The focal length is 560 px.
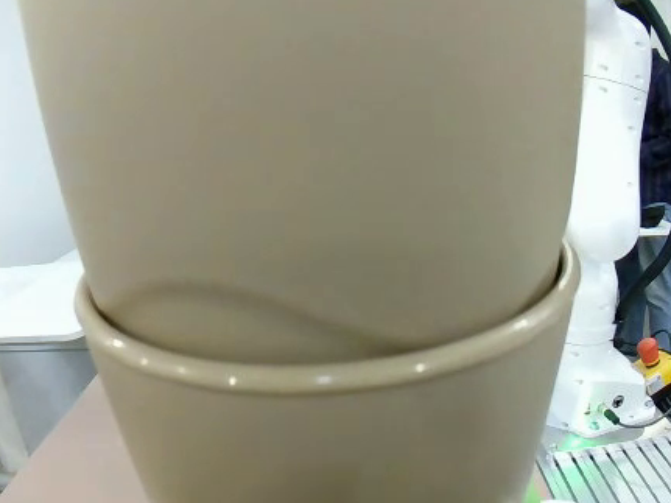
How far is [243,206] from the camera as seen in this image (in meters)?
0.060

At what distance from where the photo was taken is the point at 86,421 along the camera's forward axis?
0.690 meters

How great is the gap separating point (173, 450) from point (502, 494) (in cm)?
5.3

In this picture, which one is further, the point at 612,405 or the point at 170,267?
the point at 612,405

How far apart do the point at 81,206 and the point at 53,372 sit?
7.969ft

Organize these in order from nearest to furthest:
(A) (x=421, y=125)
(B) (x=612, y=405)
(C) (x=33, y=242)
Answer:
(A) (x=421, y=125) → (B) (x=612, y=405) → (C) (x=33, y=242)

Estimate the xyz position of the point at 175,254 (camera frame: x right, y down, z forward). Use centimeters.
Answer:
(-1.8, 0.0, 6.4)

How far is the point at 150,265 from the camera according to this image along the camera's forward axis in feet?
0.213

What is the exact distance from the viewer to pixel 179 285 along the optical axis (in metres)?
0.065

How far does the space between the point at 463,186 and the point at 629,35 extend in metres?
0.873

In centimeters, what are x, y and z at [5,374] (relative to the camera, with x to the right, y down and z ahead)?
(-122.3, 44.3, 181.5)

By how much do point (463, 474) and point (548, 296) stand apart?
0.091ft

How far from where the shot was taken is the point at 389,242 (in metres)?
0.062

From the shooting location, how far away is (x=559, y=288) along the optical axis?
0.076 m

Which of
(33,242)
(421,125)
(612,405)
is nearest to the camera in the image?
(421,125)

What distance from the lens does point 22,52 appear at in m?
2.054

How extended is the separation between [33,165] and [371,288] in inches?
97.68

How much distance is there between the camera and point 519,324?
70mm

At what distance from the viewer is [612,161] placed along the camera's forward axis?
2.434ft

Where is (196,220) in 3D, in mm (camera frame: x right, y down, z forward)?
(-15, -4, 61)

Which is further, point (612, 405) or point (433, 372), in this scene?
point (612, 405)

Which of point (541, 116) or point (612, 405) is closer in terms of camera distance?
point (541, 116)
